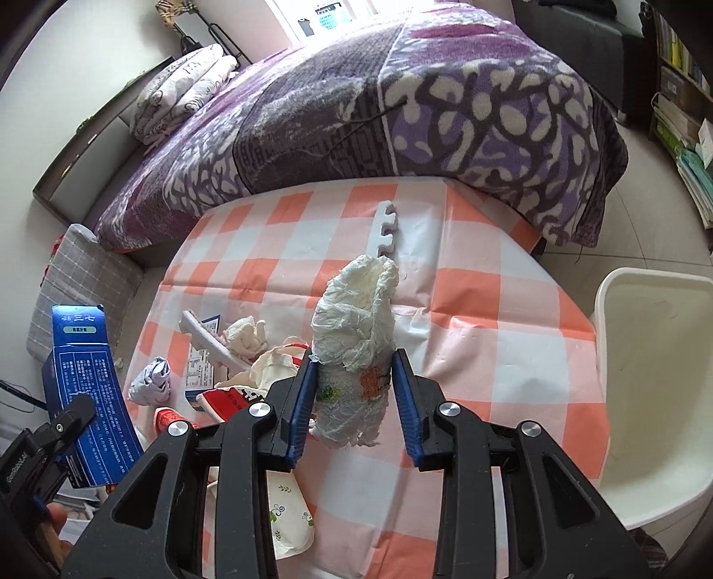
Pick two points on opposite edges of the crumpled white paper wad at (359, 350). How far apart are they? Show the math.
True size ≈ 3.4 cm
Edge pixels: (311, 349), (393, 352)
Apparent size = √((393 - 311)² + (352 - 349)²) = 82 px
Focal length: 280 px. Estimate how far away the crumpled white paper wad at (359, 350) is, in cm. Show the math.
Depth = focal length × true size / apparent size = 280 × 3.4 / 82 = 11.6 cm
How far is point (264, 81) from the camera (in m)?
0.60
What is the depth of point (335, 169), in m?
0.35
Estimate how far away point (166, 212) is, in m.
0.55
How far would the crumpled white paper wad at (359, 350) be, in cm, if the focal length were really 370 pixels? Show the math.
Depth = focal length × true size / apparent size = 370 × 3.4 / 82 = 15.3 cm
